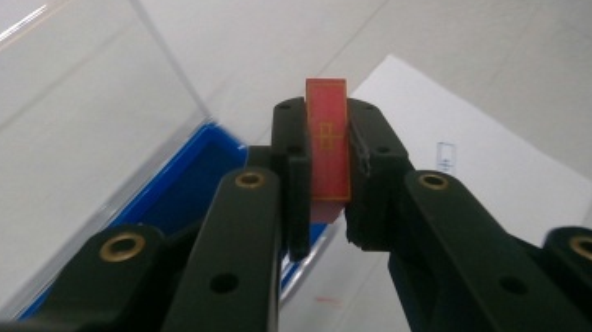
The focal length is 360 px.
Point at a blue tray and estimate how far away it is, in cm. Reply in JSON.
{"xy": [197, 175], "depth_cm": 17.8}
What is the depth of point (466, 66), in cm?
23.7
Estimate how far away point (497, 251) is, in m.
0.060
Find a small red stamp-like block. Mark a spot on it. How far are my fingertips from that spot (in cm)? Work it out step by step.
Where the fingertips would meet: pixel (313, 146), depth ≈ 10.8 cm
Small red stamp-like block: pixel (327, 141), depth ≈ 10.5 cm
Forward = object depth − fingertip depth = 10.5 − 10.8 = -0.3 cm
Right of the fingertips ≈ 0.4 cm
Down from the fingertips ≈ -0.1 cm
Total distance = √(forward² + right² + down²) = √((-0.3)² + 0.4² + (-0.1)²) = 0.5 cm
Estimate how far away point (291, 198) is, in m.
0.087
